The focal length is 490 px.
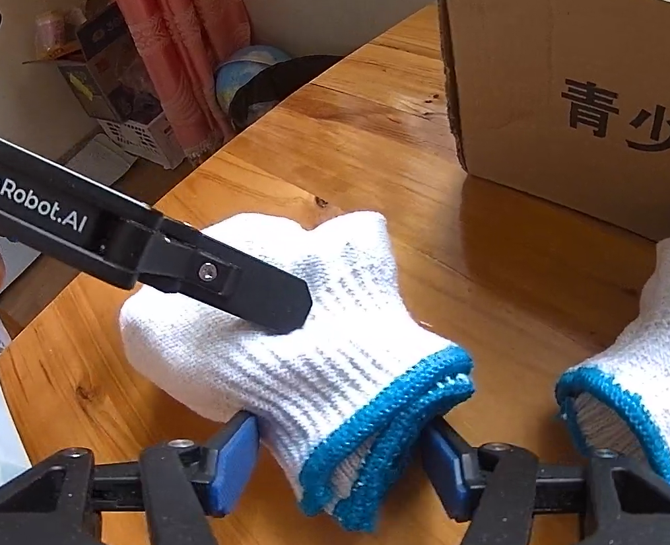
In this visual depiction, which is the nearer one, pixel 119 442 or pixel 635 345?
pixel 635 345

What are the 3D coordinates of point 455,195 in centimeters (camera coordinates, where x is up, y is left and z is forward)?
(3.7, -5.6, 22.5)

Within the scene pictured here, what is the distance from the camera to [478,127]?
205mm

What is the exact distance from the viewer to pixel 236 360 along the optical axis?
13.5cm

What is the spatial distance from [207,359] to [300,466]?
0.04 m

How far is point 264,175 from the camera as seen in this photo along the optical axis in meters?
0.27

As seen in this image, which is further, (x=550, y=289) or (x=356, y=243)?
(x=550, y=289)

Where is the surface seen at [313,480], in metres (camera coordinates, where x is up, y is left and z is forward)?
(-0.057, 0.006, 0.126)

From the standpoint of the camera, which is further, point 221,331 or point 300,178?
point 300,178

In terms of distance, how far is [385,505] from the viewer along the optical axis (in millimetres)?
149

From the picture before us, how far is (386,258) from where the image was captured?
0.15 metres

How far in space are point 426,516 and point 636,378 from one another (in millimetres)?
80

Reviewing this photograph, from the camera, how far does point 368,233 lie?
0.508ft

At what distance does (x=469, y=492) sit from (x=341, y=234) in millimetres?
90

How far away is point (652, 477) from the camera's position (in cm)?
6.8

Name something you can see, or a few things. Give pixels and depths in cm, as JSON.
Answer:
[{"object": "open cardboard box", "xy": [654, 74], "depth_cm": 13.5}, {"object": "floor", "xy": [150, 180], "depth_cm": 129.2}, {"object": "blue cuff", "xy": [361, 419], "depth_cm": 12.5}]

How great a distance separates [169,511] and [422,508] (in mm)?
103

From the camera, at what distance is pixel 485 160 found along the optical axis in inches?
8.54
